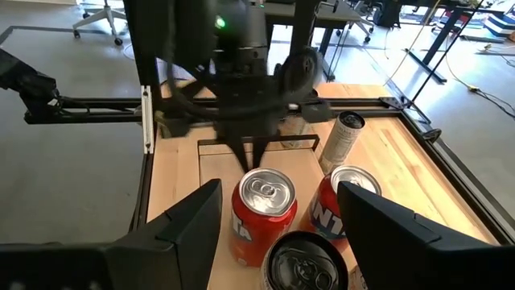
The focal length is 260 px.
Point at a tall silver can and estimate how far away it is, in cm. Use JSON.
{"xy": [342, 141], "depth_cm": 54.4}
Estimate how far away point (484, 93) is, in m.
2.981
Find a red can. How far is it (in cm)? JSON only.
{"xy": [264, 211], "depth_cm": 23.4}
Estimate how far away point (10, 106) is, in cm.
180.5
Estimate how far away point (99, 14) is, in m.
2.525
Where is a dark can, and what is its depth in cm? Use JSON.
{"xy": [306, 262], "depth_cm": 17.1}
